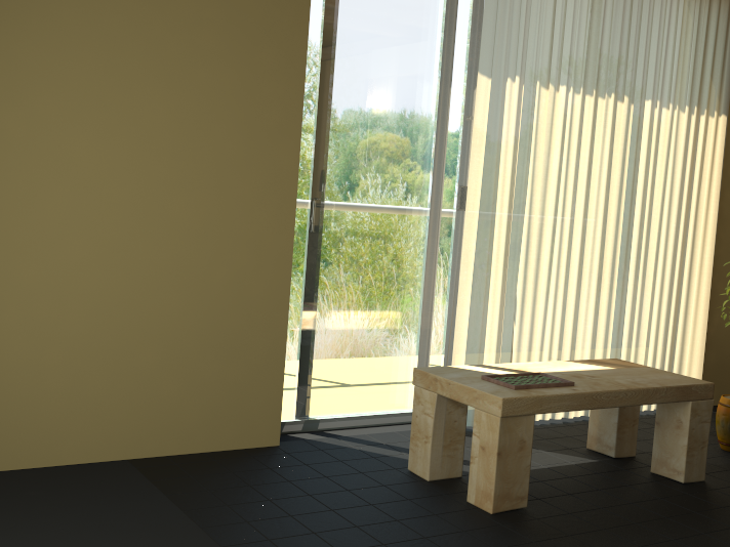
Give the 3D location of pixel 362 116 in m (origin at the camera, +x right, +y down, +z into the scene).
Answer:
(-0.01, -0.69, 3.96)

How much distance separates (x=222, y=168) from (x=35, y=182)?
70 centimetres

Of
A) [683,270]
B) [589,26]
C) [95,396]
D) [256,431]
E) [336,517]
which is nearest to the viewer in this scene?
[336,517]

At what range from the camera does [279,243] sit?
3.63 meters

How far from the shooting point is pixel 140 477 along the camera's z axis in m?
3.20

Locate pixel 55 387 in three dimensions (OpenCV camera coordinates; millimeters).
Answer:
(-1096, 405, 3216)

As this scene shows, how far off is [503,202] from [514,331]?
2.03 feet

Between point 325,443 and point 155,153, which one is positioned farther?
point 325,443

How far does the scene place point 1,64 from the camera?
2993 millimetres

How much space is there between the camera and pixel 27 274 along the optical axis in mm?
3117

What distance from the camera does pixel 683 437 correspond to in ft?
12.0

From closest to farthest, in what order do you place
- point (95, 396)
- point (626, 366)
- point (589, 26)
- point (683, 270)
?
point (95, 396) → point (626, 366) → point (589, 26) → point (683, 270)

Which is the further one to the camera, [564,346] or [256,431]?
[564,346]

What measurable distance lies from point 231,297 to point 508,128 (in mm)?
1519

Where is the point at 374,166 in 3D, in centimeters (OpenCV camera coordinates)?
(4, -48, 403)

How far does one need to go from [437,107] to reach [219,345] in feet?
4.97

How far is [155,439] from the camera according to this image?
11.3 feet

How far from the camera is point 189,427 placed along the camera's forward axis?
138 inches

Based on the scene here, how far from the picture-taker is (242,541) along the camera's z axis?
271 cm

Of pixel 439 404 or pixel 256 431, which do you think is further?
pixel 256 431

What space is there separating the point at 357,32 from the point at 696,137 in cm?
204

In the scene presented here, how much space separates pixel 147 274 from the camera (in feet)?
11.0

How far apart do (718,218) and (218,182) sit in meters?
2.98
